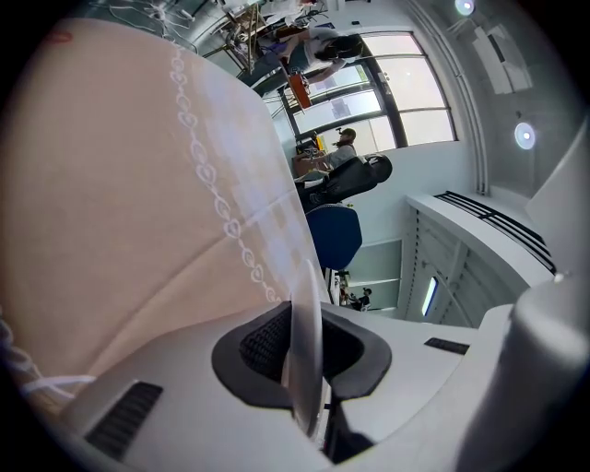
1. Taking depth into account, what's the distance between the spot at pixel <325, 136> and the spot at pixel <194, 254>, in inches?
150.2in or so.
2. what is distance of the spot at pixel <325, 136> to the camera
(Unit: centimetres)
It's 293.0cm away.
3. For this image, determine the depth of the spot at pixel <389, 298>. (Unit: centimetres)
Roughly 416.1cm.
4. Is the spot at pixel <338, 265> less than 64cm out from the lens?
No.
